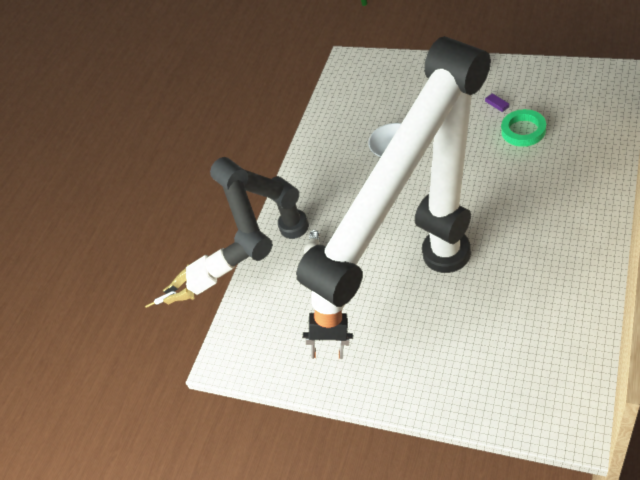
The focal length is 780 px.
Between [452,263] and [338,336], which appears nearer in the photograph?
[338,336]

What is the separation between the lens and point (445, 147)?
1574 millimetres

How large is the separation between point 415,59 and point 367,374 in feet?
3.402

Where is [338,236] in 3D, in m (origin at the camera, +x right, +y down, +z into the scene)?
(0.034, -0.007, 1.449)

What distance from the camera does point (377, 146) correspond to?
2.096m

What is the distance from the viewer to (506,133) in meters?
2.010

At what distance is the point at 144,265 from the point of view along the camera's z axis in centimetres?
297.0

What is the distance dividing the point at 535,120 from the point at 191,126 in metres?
1.790

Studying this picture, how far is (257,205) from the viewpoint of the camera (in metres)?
3.047

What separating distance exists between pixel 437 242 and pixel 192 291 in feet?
1.845

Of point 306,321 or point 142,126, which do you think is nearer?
point 306,321

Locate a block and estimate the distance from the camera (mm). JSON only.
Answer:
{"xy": [497, 102], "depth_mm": 2098}

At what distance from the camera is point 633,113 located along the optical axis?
2.001 metres

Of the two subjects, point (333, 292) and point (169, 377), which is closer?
point (333, 292)

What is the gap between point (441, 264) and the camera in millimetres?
1788

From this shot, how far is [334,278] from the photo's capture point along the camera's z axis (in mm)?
1413

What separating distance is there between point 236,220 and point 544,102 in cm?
93.5

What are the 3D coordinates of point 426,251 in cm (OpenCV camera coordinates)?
(24.9, 2.7, 181.7)
